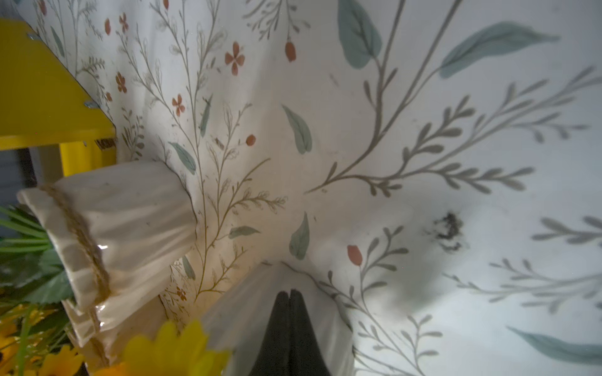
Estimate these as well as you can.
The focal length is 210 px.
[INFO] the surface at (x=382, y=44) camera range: 8.2 cm
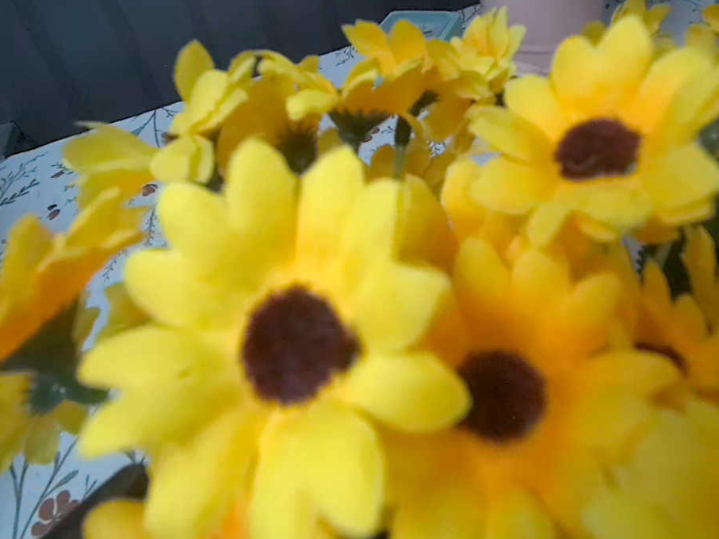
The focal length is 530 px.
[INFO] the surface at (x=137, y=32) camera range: 42.6 cm
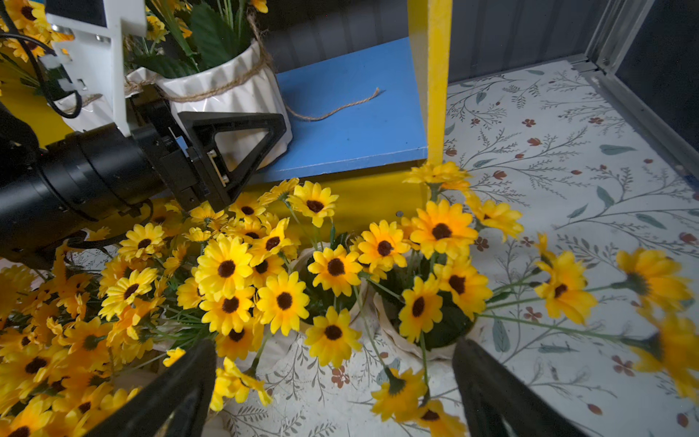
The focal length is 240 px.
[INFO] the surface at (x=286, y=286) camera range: 17.5 cm
